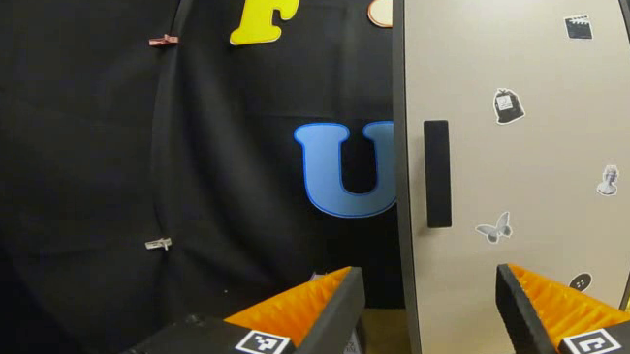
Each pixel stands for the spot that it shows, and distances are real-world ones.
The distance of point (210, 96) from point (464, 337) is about 36.7 in.
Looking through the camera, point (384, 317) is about 31.9 in away.
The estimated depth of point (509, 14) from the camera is 11.2 in.
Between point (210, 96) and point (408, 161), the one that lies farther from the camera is point (210, 96).
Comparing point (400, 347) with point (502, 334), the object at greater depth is point (400, 347).
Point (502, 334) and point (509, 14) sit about 21.0 in from each other.
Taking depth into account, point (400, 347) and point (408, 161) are 23.2 in apart.
